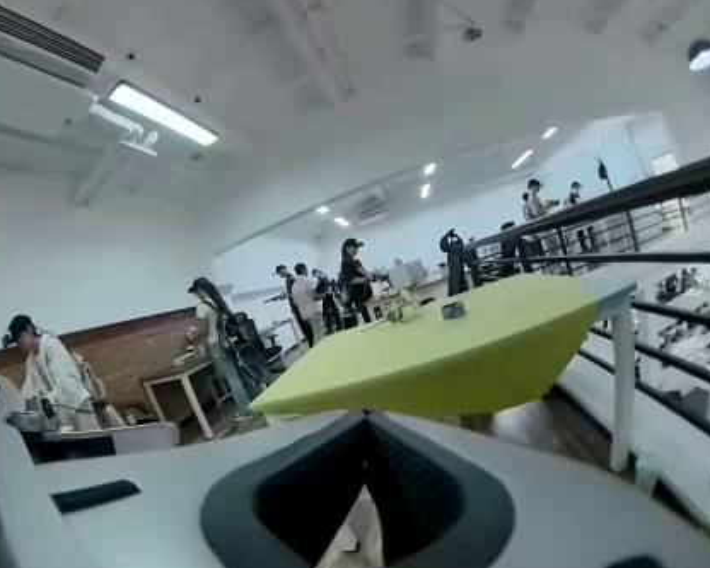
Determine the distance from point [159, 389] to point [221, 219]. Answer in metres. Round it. 2.5m
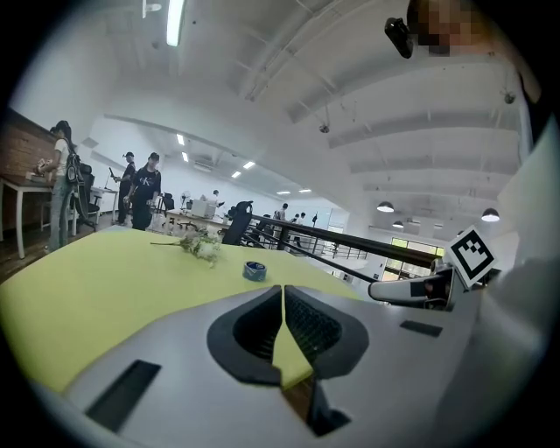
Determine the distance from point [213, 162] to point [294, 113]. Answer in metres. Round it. 4.0m
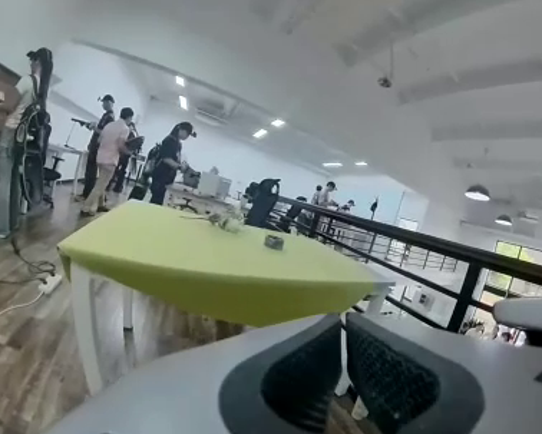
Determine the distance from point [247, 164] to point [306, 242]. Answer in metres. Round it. 5.4m
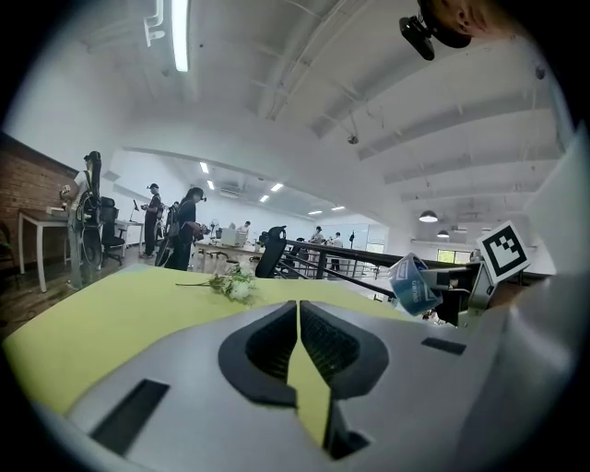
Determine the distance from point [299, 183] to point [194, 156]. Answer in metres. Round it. 2.0m
